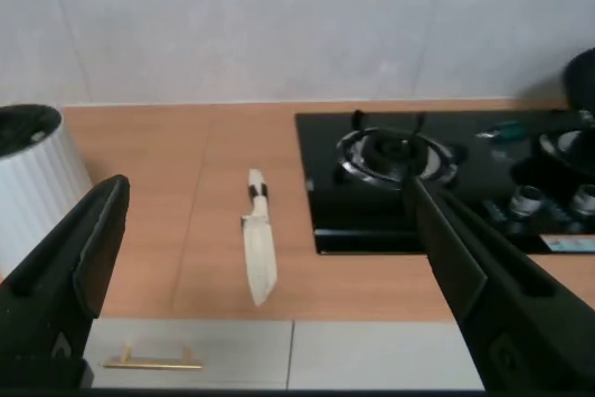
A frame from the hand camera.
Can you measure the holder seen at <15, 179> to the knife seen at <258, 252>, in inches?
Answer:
About 12.1 inches.
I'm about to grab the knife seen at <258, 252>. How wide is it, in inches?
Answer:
About 1.7 inches.
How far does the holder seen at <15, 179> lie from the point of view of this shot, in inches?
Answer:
About 15.2 inches.
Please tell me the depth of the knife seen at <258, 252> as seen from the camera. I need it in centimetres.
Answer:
About 51.2 centimetres.
